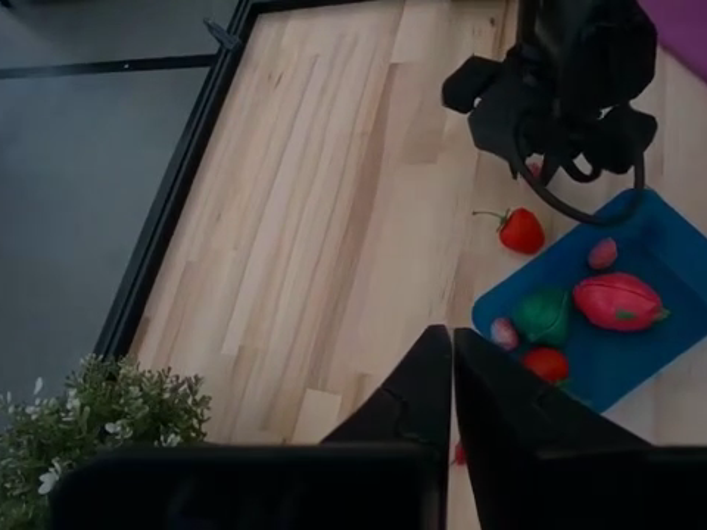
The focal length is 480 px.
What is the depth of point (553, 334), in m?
0.40
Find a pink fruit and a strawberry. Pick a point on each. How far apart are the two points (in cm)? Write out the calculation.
Pink fruit: at (601, 258), depth ~ 43.1 cm
Strawberry: at (519, 227), depth ~ 46.2 cm
Offset in the image plane ~ 7.4 cm
Depth offset = 46.2 - 43.1 = 3.1 cm
Distance = sqrt(offset in the image plane**2 + depth offset**2) = sqrt(7.4**2 + 3.1**2) = 8.0 cm
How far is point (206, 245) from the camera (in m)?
0.60
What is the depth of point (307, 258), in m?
0.55
